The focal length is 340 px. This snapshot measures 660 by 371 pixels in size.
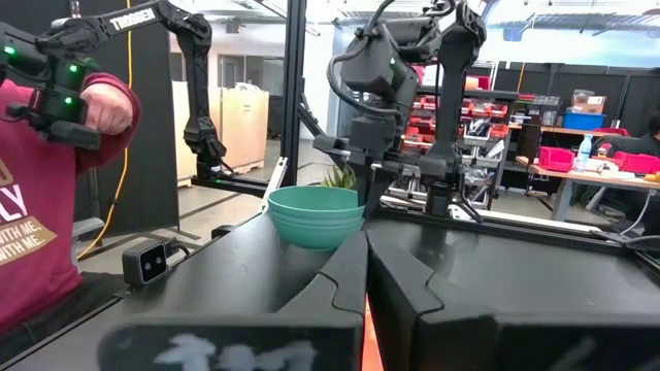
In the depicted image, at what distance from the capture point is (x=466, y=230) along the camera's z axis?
71.4cm

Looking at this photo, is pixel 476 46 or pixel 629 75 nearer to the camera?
pixel 476 46

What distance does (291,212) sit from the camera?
42.0cm

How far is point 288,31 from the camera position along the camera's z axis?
0.74m

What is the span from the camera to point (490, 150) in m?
2.12

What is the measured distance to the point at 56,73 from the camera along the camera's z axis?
472 mm

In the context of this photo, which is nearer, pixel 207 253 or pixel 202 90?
pixel 207 253

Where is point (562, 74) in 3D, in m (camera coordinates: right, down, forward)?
(2.573, -1.259, 3.678)

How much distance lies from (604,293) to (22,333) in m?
0.93

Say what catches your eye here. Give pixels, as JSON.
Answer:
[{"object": "red shirt", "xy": [42, 206]}]

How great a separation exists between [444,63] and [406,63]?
260 millimetres

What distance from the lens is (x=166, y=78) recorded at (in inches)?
93.19

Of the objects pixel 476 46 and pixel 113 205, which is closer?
pixel 476 46

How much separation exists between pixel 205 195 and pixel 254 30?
2.71 meters

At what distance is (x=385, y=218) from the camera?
750 mm

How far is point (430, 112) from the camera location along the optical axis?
243.2 centimetres

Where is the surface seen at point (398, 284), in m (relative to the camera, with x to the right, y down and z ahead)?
(0.014, 0.020, 0.069)

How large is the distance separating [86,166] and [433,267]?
0.68m
